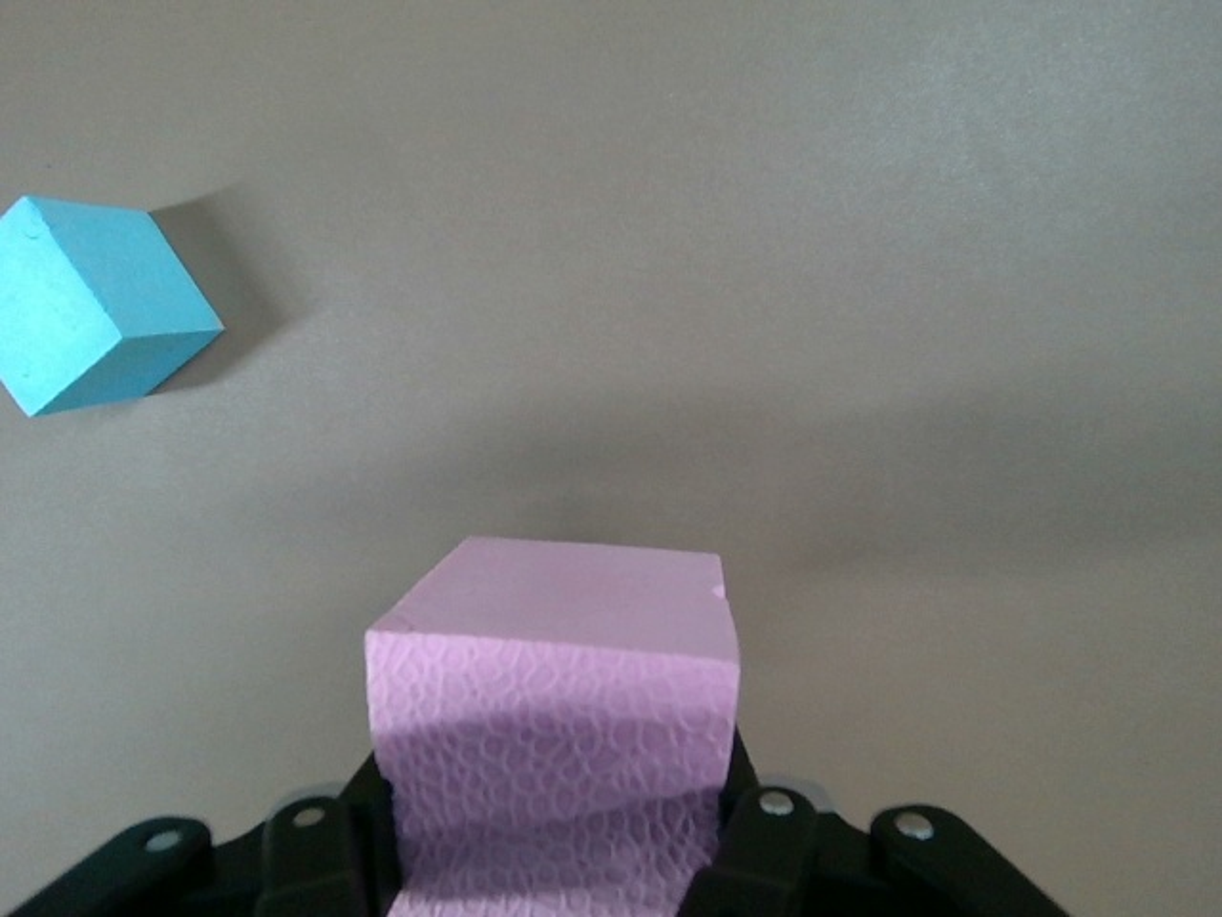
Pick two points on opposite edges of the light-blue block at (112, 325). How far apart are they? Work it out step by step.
Real size ≈ 7.9 cm
Edges: (112, 207), (112, 402)
Size in pixels = 402 − 207 = 195 px
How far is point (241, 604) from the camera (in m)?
0.353
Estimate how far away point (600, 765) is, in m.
0.120
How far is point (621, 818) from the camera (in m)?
0.122
